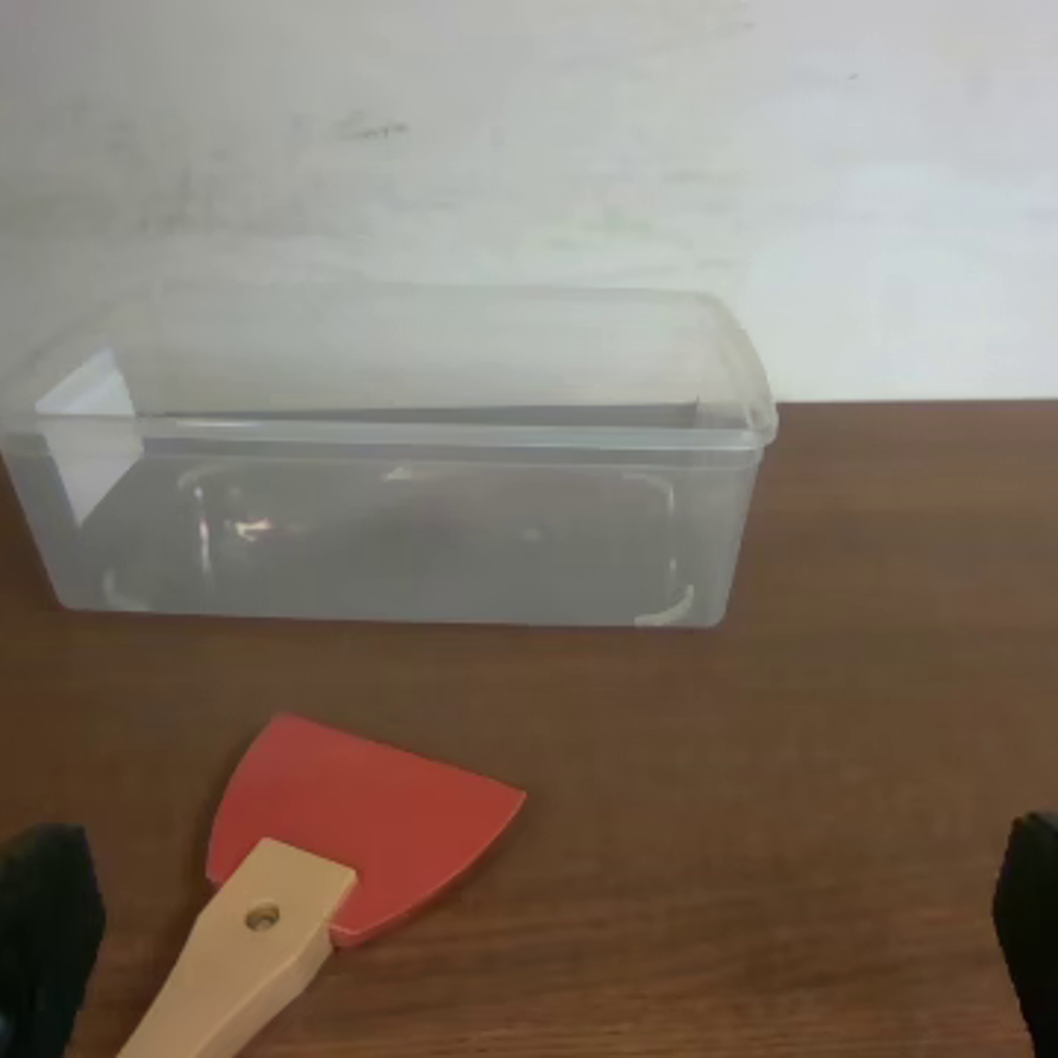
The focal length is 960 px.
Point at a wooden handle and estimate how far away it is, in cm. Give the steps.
Position in the image: (254, 953)
Edge pixels: (188, 935), (295, 997)
Apparent span = √((295 - 188)² + (997 - 935)²) = 124 px
True span ≈ 3.4 cm
Depth = focal length · true span / apparent span = 960 · 3.4 / 124 = 26.3 cm
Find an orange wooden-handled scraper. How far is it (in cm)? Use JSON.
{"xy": [354, 824], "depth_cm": 30.0}
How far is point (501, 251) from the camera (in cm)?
58.1
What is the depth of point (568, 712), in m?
0.37
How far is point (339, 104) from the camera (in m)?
0.53
